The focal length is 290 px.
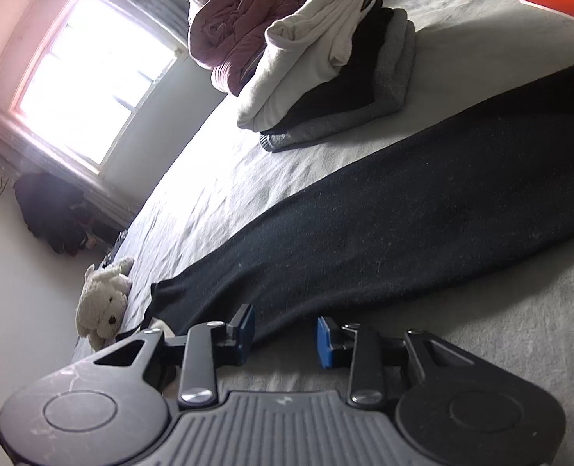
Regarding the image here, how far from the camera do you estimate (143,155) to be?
2322mm

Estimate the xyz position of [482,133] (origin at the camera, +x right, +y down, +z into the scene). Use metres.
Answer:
(0.109, -0.056, 0.128)

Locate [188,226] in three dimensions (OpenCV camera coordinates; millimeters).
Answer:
(-169, -12, 482)

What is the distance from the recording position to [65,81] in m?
1.849

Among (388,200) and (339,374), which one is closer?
(339,374)

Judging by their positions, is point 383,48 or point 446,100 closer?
point 446,100

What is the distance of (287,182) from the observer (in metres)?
0.287

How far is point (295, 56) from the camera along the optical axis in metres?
0.193

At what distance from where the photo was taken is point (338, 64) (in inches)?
7.56

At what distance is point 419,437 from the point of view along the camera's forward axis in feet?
0.131

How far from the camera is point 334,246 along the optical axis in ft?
0.588

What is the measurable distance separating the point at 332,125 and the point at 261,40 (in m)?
0.641

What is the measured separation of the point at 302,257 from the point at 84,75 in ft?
9.595

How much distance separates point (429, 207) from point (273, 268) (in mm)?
118

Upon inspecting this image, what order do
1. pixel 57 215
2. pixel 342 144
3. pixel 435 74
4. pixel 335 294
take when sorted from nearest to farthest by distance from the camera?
1. pixel 335 294
2. pixel 435 74
3. pixel 342 144
4. pixel 57 215

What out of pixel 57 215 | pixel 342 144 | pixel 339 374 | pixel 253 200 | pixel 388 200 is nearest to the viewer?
pixel 339 374

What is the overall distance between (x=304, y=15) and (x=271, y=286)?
0.684ft

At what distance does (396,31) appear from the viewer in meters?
0.216

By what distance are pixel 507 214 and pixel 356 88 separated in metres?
0.156

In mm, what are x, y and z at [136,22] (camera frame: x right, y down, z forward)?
(-1235, -1776, 1701)

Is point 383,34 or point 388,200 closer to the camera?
point 388,200

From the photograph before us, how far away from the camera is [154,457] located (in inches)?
1.37

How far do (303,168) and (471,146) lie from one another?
0.559 feet
